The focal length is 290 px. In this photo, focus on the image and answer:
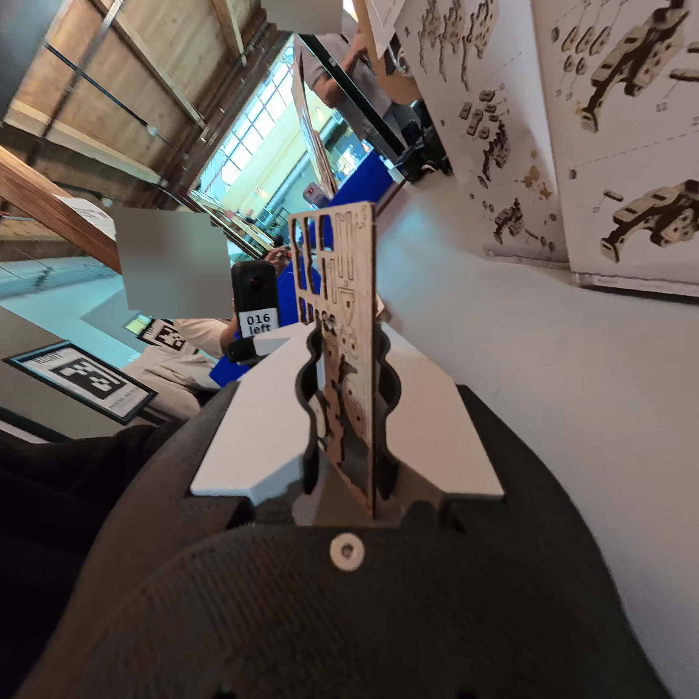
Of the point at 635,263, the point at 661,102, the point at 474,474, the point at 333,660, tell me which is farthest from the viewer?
the point at 635,263

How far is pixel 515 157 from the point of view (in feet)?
0.513

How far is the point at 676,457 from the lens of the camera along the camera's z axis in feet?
0.302

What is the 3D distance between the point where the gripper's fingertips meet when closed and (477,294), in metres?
0.125

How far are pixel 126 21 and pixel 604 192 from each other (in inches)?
180.70

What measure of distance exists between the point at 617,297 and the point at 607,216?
0.126ft

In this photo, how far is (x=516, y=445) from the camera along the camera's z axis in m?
0.074

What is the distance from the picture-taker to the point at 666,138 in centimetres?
9.6

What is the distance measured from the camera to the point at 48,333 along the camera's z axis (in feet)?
11.016

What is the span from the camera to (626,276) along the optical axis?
13.0cm

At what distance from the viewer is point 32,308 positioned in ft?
11.389

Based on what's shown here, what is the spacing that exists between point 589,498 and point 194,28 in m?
6.109

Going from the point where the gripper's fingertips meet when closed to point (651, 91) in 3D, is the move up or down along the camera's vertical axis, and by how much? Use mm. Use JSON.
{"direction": "up", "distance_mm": 69}

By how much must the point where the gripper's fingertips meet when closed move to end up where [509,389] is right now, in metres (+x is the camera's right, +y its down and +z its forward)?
(0.084, 0.035, 0.001)

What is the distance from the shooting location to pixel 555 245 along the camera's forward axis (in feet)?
0.551

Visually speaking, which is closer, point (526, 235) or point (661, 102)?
point (661, 102)

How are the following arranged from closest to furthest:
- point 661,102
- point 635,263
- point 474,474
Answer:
point 474,474, point 661,102, point 635,263

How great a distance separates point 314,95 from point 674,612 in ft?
21.717

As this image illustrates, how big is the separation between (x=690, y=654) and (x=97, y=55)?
16.598 ft

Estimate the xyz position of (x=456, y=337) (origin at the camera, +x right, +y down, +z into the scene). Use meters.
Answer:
(0.078, -0.009, 0.214)

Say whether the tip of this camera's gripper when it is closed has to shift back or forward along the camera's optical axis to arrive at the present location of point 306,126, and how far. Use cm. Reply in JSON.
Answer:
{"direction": "forward", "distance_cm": 91.5}

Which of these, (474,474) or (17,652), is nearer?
(474,474)

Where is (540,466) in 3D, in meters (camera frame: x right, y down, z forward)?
(0.045, 0.027, 0.068)

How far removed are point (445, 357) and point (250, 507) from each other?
174 mm

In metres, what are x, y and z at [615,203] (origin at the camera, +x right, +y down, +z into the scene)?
(0.109, -0.060, 0.120)

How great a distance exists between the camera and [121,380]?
963mm

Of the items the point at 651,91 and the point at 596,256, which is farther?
the point at 596,256
